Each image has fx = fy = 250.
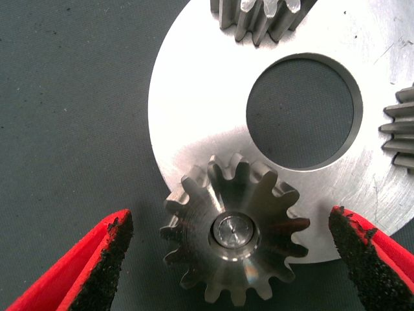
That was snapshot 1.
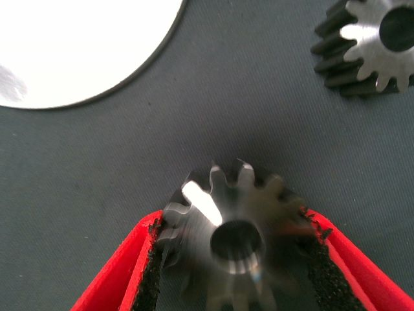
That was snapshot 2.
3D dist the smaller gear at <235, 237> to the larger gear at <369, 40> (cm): 7.8
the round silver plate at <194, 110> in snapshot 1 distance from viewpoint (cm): 10.9
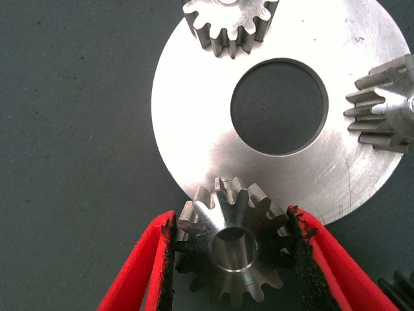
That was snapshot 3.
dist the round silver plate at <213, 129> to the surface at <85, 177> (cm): 8.3
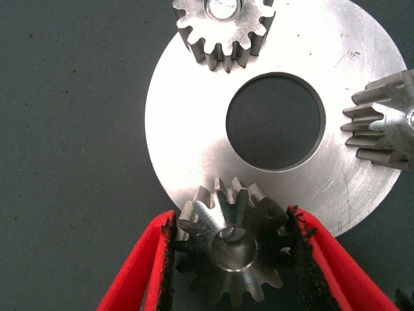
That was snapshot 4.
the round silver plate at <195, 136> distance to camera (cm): 13.1
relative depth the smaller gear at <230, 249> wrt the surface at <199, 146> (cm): -4.0
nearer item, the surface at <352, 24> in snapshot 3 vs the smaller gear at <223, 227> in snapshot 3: smaller gear at <223, 227> in snapshot 3
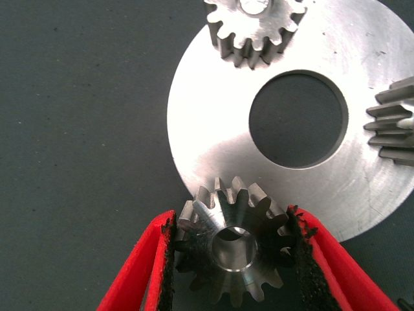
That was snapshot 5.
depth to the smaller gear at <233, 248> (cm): 9.4
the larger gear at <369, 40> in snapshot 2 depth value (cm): 8.1
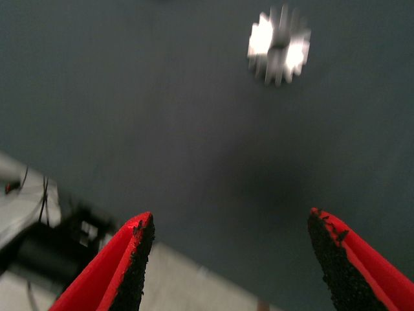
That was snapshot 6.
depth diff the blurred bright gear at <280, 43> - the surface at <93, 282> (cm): 14.9
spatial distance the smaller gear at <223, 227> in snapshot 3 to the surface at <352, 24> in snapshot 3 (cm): 11.8
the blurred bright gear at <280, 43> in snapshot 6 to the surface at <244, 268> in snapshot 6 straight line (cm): 24.3
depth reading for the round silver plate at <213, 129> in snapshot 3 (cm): 13.4
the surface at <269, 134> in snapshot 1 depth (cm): 11.5
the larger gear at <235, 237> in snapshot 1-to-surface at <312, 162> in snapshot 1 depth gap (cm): 3.2
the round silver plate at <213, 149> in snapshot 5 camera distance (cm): 13.2
